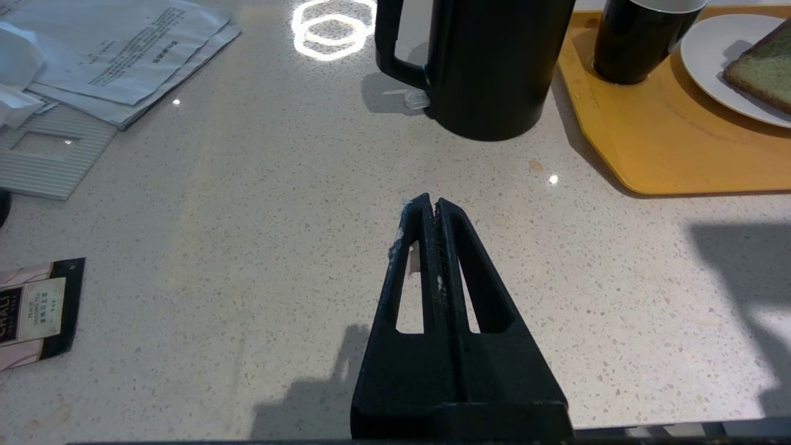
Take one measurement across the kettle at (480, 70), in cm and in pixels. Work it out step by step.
Real size ≈ 16.6 cm
Endpoints: (381, 70), (554, 70)
Size in the image = 554 − 381 = 173 px
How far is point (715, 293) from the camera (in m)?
0.34
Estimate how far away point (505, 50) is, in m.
0.35
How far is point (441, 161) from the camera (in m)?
0.41
